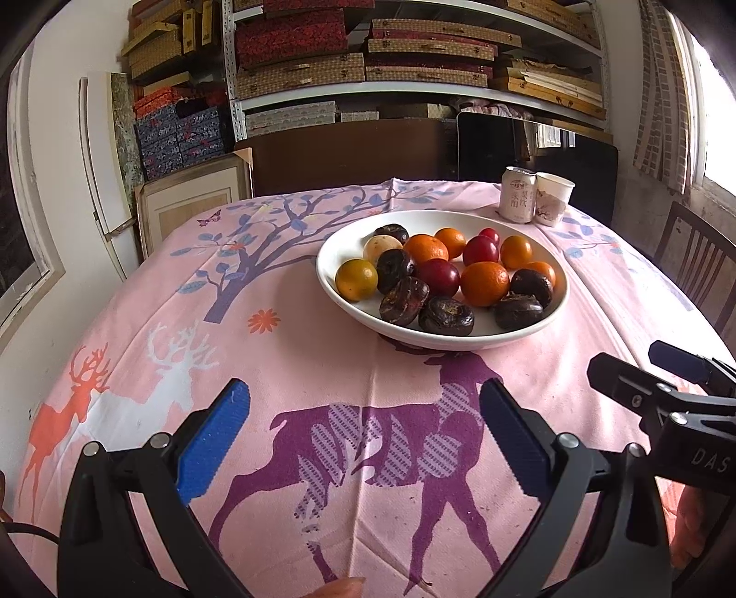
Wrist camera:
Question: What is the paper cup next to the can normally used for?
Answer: Holding drinks

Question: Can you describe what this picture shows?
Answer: A black gripper with blue pads faces a table with a pink patterned cloth, a white dish of assorted fruit, a can and a paper cup, with shelves of boxes behind.

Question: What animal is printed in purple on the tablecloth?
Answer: A deer

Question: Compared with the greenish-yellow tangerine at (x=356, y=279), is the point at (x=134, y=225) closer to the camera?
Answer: Nope.

